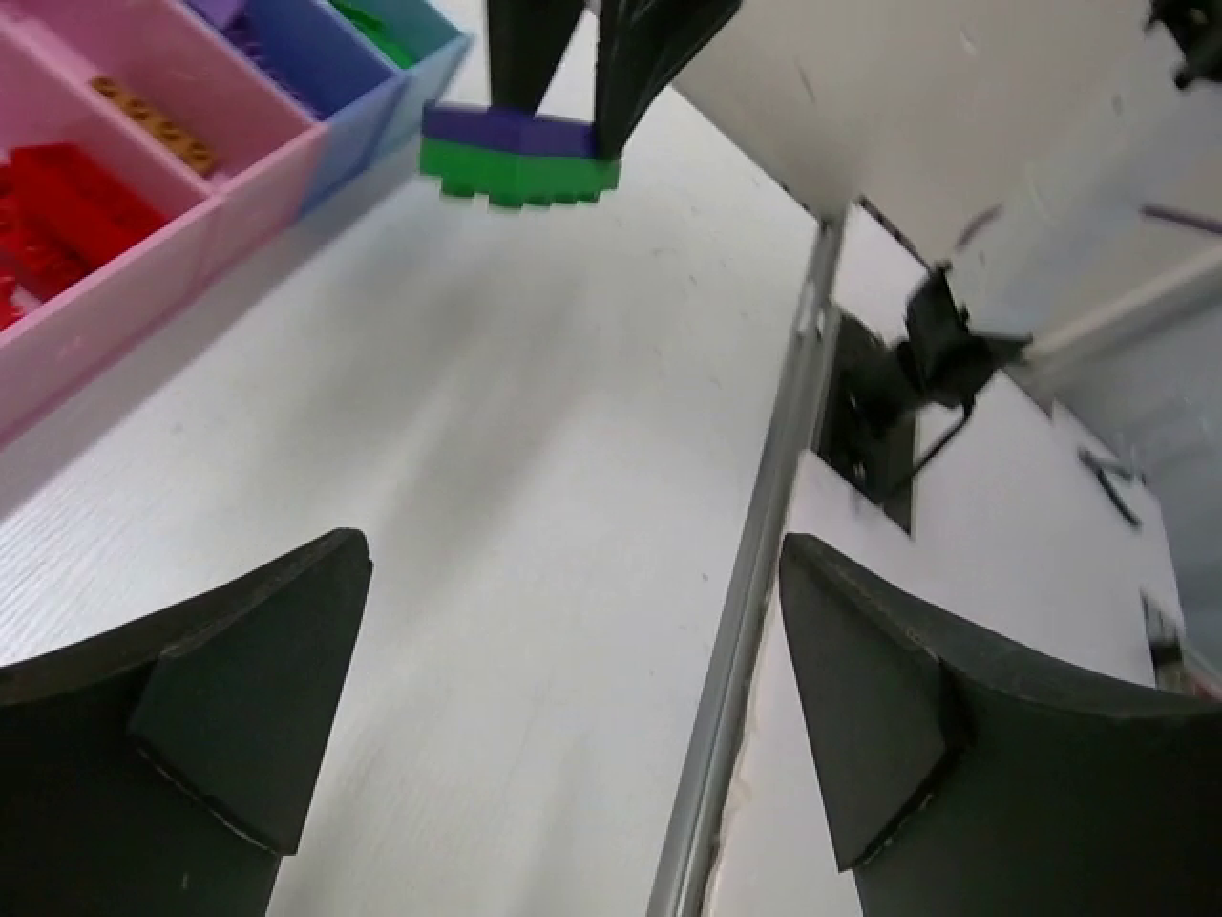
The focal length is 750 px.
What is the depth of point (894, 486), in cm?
62.6
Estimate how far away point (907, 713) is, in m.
0.09
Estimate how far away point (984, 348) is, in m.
0.53
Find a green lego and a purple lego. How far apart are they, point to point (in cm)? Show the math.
Green lego: at (516, 180), depth ≈ 19.2 cm
Purple lego: at (493, 128), depth ≈ 19.0 cm
Difference across the image ≈ 1.4 cm
Depth difference = 19.2 − 19.0 = 0.2 cm
Distance = √(difference across the image² + depth difference²) = √(1.4² + 0.2²) = 1.4 cm
